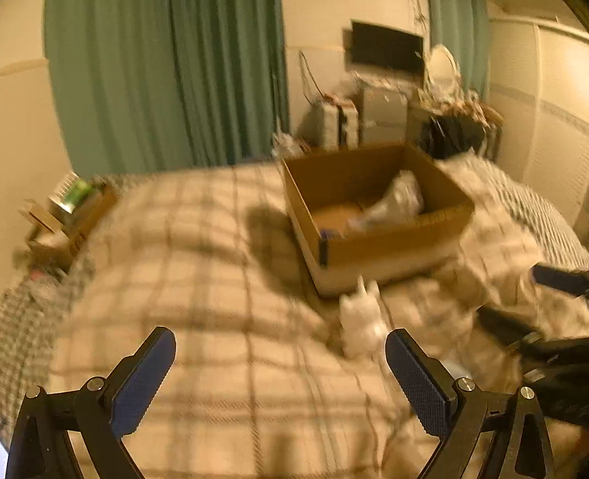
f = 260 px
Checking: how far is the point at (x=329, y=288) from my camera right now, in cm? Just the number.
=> 28.6
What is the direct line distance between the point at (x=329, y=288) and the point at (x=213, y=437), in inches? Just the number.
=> 7.9
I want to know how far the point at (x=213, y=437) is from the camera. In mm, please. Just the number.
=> 117
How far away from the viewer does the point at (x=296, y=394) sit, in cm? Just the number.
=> 16.1
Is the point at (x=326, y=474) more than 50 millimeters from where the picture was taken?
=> Yep
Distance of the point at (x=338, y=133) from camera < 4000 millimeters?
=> Yep
